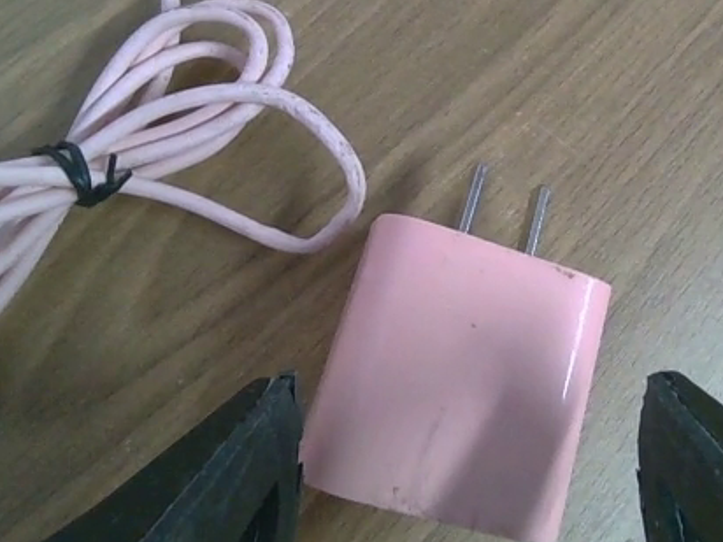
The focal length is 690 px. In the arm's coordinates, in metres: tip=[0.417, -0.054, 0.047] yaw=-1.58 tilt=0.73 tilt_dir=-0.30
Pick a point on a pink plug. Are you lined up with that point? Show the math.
Pink plug: pixel (444, 418)
Spot straight below the gripper: (457, 414)
Error right in the image ≈ -0.002 m
Error up in the image ≈ -0.001 m
Image right, in the arm's axes = (cos(yaw), sin(yaw)) = (cos(-1.58), sin(-1.58)) = (-0.009, -1.000)
Image up, in the arm's axes = (-sin(yaw), cos(yaw)) = (1.000, -0.009)
Move = error right × image right + error up × image up = -0.002 × (-0.009, -1.000) + (-0.001) × (1.000, -0.009) = (-0.001, 0.002) m
Goal = tip + move = (0.417, -0.054) + (-0.001, 0.002) = (0.416, -0.052) m
Distance to move = √((-0.001)² + 0.002²) = 0.002 m
Lined up (within 0.02 m)? 0.002 < 0.02, so yes
